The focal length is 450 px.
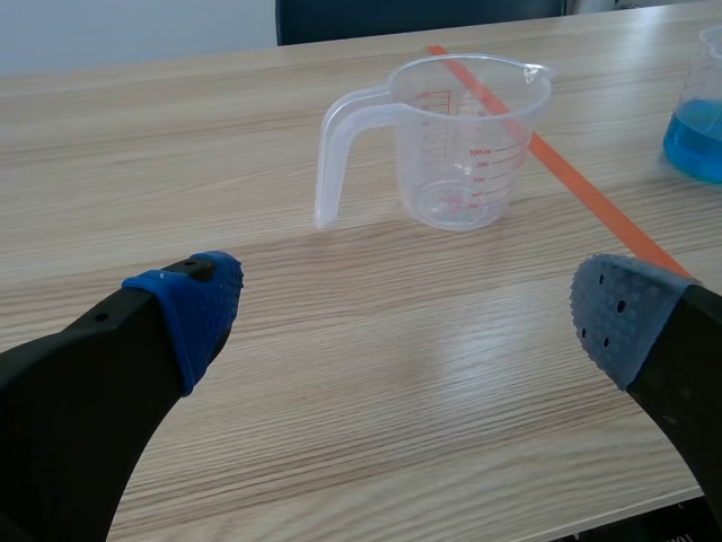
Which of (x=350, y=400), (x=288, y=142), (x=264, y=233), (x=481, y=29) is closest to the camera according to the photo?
(x=350, y=400)

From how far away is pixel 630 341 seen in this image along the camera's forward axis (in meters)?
0.091

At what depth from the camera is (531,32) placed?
0.588 meters

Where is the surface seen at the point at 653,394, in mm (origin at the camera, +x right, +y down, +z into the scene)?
(57, 23, 87)

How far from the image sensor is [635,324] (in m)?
0.089

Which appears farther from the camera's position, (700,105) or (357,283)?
(700,105)

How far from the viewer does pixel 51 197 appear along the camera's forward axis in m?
0.341

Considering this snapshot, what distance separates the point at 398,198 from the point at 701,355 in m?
0.263

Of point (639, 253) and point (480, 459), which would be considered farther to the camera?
point (639, 253)

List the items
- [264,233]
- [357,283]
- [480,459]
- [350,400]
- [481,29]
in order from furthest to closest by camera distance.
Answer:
1. [481,29]
2. [264,233]
3. [357,283]
4. [350,400]
5. [480,459]

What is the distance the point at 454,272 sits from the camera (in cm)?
26.9

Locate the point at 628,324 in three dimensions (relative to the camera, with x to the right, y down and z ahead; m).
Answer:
(0.055, 0.009, 0.091)

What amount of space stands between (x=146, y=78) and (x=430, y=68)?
384mm

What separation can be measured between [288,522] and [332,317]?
0.346 ft

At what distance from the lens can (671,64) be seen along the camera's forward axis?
1.618 feet

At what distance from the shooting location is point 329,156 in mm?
258

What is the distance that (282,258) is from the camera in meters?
0.283

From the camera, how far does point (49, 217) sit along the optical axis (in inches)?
12.69

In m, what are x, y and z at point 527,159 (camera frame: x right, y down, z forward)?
(0.131, -0.096, 0.357)

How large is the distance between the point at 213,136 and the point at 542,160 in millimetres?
287

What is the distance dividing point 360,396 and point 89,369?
155 mm

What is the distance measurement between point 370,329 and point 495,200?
11.6 centimetres
